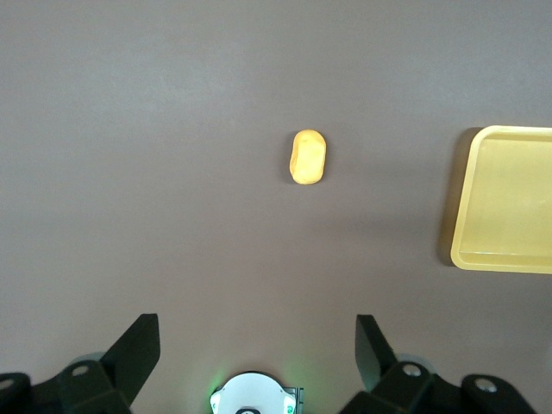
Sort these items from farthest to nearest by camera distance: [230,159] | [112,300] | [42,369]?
[42,369], [112,300], [230,159]

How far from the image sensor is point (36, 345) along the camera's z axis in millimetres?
723

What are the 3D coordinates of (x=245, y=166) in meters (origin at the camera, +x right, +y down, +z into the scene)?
(-0.060, -0.079, 0.606)

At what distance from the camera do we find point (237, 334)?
687mm

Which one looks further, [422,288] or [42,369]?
[42,369]

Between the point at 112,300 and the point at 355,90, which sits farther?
the point at 112,300

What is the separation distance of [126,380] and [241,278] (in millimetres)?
541

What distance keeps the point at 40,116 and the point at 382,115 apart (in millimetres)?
614

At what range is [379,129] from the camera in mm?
577

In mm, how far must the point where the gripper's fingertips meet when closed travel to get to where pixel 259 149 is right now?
467

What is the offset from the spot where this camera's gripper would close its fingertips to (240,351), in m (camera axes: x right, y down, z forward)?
(-0.070, 0.232, 0.531)

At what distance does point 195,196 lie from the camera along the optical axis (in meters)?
0.62

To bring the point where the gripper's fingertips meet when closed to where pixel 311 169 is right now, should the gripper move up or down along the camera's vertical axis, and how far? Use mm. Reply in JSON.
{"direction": "up", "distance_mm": 130}

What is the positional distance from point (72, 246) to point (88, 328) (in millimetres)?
184

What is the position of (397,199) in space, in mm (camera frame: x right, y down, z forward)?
(215, -20, 604)

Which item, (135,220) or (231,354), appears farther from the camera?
(231,354)

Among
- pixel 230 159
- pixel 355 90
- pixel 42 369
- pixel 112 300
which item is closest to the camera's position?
pixel 355 90

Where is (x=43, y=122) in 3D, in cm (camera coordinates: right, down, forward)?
(-43.0, -16.1, 60.6)

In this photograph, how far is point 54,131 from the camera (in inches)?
23.98

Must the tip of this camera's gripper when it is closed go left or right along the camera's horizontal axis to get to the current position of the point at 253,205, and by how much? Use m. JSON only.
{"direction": "left", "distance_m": 0.037}

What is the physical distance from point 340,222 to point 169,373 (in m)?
0.49

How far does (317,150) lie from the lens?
53.9 centimetres

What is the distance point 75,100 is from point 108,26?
14.1 cm

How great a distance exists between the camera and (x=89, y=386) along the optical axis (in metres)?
0.10

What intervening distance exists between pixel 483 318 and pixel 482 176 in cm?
28.3

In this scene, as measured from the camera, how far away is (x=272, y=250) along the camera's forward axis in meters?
0.64

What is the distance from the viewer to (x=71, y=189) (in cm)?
63.4
